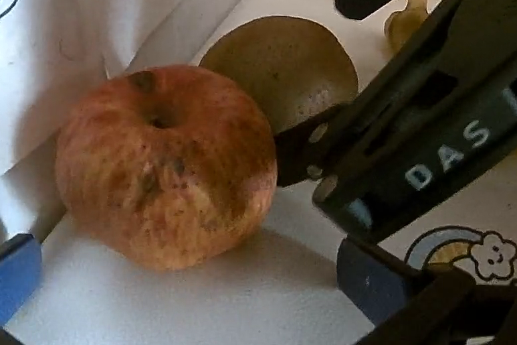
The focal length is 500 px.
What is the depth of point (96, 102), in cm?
14.2
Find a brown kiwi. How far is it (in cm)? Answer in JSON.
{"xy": [291, 64], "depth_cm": 18.0}
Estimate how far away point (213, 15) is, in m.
0.297
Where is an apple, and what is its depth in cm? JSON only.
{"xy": [165, 158], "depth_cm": 12.8}
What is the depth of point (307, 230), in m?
0.171
